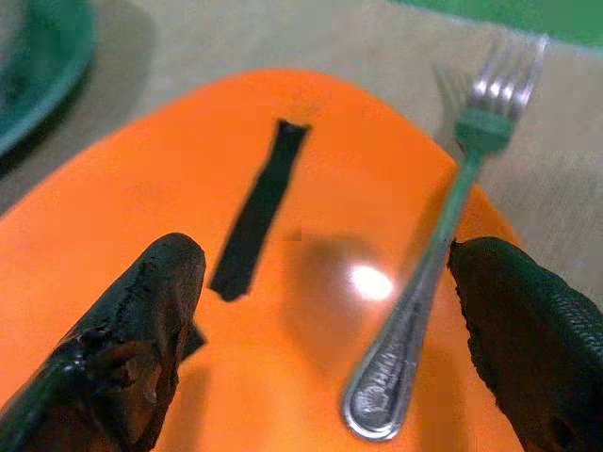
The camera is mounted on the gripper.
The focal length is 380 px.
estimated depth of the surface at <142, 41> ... 9.9 in
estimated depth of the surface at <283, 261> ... 6.2 in
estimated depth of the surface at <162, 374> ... 2.8 in
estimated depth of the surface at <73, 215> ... 6.5 in
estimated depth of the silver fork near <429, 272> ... 5.7 in
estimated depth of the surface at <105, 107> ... 8.7 in
